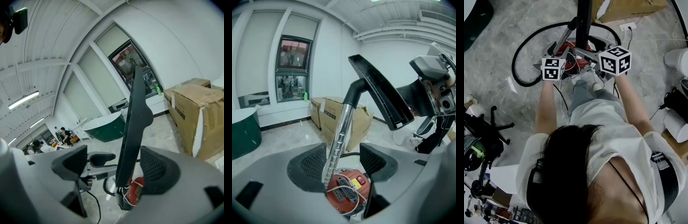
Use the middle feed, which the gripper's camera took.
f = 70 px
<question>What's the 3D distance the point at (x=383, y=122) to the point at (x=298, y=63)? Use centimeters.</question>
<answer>From the point at (x=383, y=122) to the point at (x=298, y=63) it is 269.1 centimetres.</answer>
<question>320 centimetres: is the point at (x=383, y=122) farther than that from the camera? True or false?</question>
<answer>False.</answer>
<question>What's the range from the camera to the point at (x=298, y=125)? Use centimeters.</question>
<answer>In this image, the depth of the point at (x=298, y=125) is roughly 121.7 centimetres.</answer>
